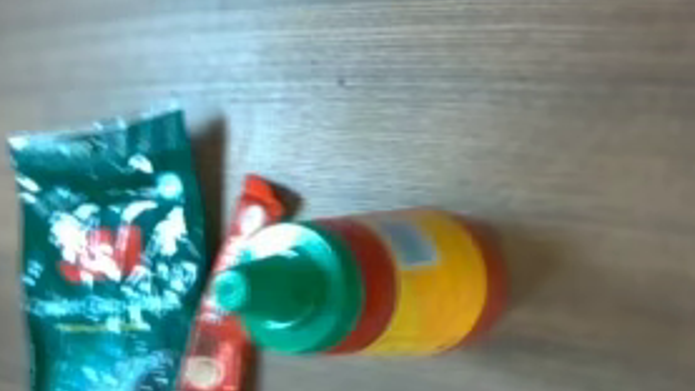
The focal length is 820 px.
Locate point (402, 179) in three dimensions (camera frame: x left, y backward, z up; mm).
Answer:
(-26, -400, 8)

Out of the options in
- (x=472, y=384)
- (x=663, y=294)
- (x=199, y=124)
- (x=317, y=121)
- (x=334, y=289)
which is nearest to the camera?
(x=334, y=289)

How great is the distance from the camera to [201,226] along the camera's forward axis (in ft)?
1.438

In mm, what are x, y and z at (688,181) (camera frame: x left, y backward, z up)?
(-140, -343, 6)

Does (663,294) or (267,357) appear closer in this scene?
(663,294)

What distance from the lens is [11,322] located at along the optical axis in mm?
513

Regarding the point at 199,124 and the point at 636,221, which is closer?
the point at 636,221

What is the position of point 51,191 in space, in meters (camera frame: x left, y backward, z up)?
(0.179, -0.484, 0.002)

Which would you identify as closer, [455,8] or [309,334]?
[309,334]

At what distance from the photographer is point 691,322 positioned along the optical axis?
33.9cm

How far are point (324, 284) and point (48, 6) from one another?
357mm

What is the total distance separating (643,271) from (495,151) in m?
0.082

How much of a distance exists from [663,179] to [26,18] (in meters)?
0.408

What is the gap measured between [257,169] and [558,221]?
161 mm

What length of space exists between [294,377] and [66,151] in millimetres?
195

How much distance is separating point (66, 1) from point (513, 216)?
322 mm

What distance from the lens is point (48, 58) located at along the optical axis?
51.6 cm

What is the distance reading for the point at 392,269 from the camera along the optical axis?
0.936ft

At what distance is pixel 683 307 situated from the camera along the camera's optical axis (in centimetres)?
34.1

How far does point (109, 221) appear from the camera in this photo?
461 mm

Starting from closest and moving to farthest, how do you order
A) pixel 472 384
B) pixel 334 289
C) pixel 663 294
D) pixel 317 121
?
pixel 334 289 < pixel 663 294 < pixel 472 384 < pixel 317 121

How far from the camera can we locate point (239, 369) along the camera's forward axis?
422 mm

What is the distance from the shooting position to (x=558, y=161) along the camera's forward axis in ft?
1.206
